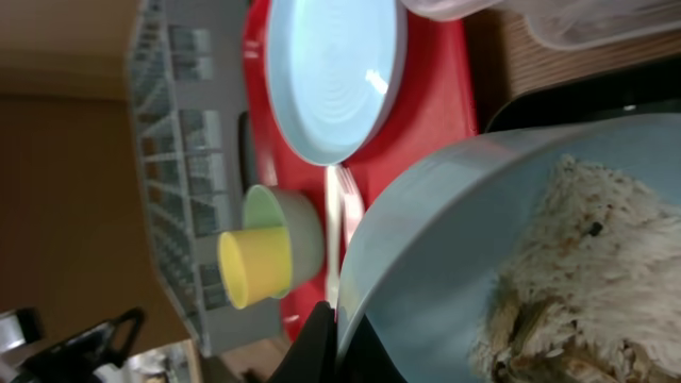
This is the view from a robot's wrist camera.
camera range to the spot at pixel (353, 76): 27.2 cm
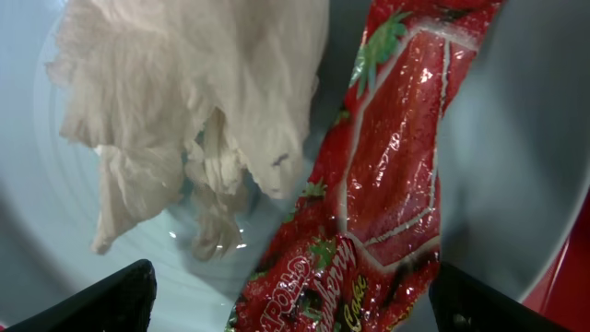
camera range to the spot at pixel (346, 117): 7.2 cm
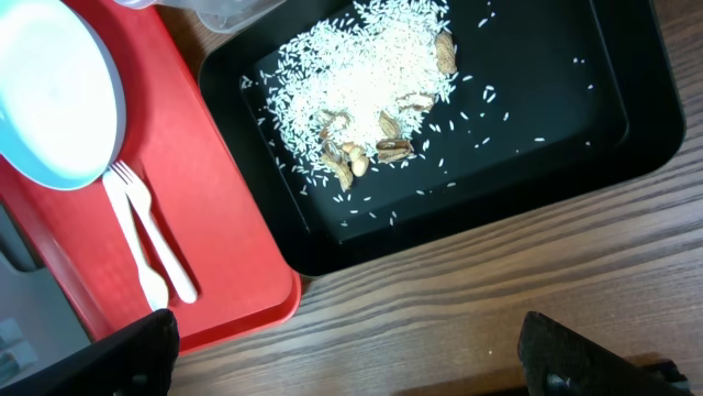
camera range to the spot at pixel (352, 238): 30.6 cm
